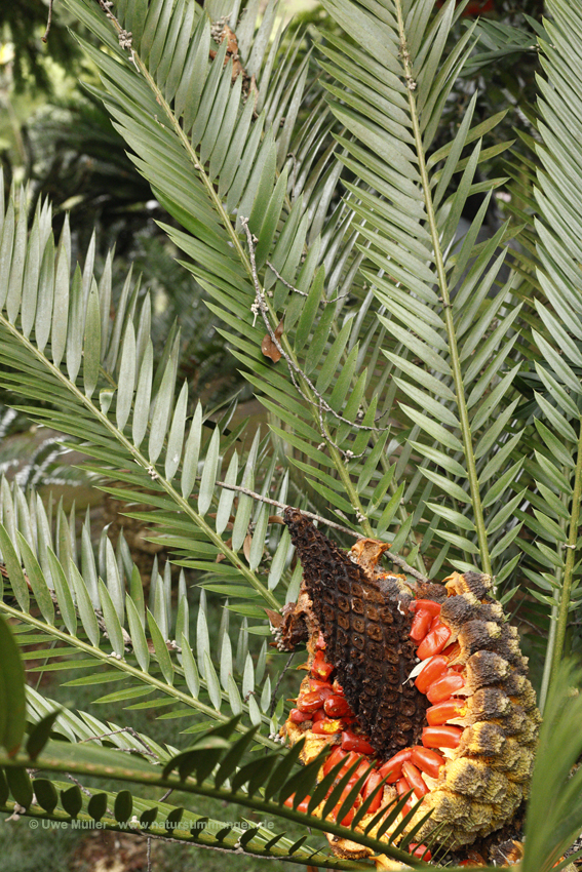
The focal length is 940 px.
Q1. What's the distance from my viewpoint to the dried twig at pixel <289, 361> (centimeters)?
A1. 103.7

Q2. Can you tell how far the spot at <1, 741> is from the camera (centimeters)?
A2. 56.2

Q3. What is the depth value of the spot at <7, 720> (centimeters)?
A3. 56.4

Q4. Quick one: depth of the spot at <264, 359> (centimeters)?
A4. 107.1

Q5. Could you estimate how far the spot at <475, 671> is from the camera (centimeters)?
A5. 85.3

